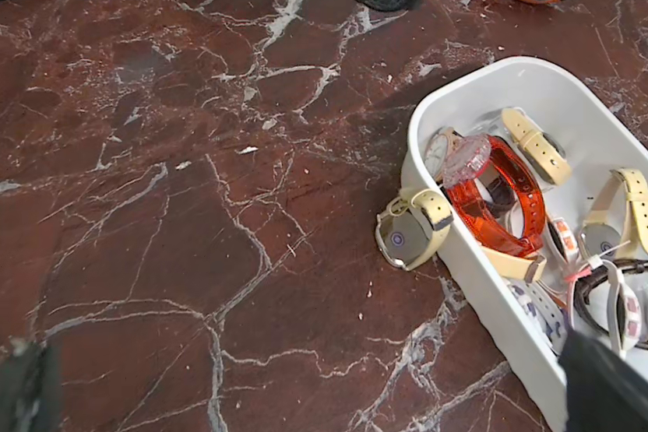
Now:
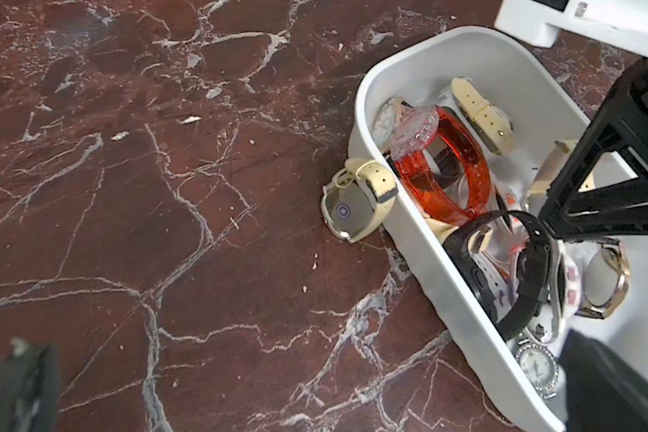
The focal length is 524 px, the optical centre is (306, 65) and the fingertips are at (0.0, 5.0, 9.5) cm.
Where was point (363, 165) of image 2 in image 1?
[417, 193]
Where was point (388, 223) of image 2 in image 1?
[443, 251]
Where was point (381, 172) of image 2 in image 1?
[436, 200]
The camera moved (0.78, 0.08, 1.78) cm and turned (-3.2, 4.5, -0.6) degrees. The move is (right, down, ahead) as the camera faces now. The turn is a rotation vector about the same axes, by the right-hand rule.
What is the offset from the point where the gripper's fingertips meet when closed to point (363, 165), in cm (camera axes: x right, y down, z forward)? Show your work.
Match in image 1: (417, 193)
Lens distortion: small
Corrected for the turn = (417, 193) rotated by (3.2, -4.5, 0.6) degrees = (372, 162)
Disparity in x = 372 − 363 = 9 px, too small to triangulate
Estimated depth ≈ 31.8 cm
Right of the camera ≈ 3.4 cm
Down from the camera ≈ 5.7 cm
From the fingertips = (right, down, depth) − fingertips = (3.4, 5.7, 31.8) − (0.0, 5.0, 9.5) = (3.4, 0.7, 22.3) cm
If I closed now, would that point be between the fingertips? no
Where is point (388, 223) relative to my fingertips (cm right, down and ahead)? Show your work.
Match in image 1: (443, 251)
Lens distortion: small
Corrected for the turn = (443, 251) rotated by (3.2, -4.5, 0.6) degrees = (396, 217)
Disparity in x = 396 − 388 = 8 px, too small to triangulate
Estimated depth ≈ 34.6 cm
Right of the camera ≈ 5.4 cm
Down from the camera ≈ 9.7 cm
From the fingertips = (right, down, depth) − fingertips = (5.4, 9.7, 34.6) − (0.0, 5.0, 9.5) = (5.4, 4.7, 25.1) cm
If I closed now, would that point be between the fingertips? no
